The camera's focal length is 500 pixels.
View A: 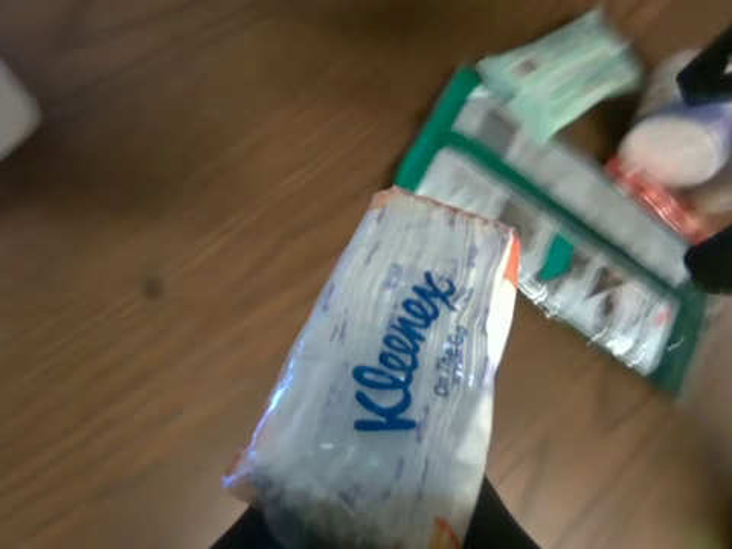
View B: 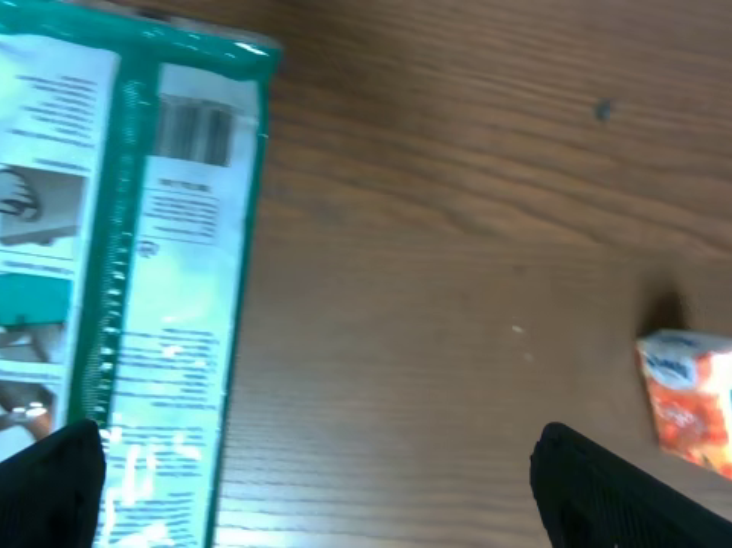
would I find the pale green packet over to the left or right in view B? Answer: left
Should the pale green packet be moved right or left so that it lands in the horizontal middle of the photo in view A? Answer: left
